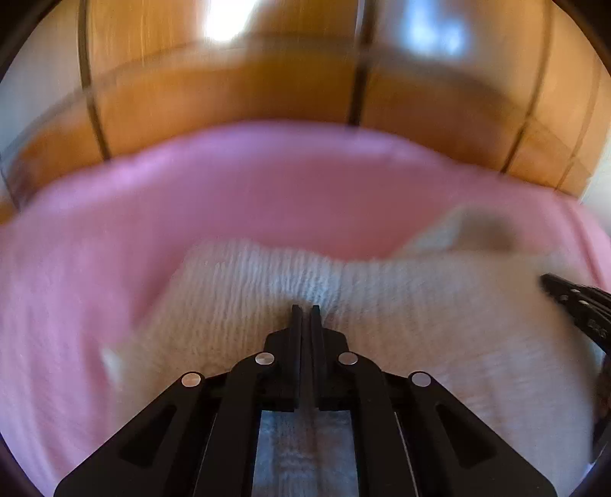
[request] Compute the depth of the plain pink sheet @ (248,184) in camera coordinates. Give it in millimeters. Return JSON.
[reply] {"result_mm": 193}
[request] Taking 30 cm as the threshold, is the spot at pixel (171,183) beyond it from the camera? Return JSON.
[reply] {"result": false}
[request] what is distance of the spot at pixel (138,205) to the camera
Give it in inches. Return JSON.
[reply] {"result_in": 6.8}
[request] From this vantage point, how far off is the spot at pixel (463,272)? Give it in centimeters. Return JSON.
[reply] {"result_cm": 11.9}
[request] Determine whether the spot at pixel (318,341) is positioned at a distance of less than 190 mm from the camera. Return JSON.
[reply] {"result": true}
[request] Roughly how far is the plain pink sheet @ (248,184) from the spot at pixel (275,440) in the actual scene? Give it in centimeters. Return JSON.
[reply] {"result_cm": 18.5}
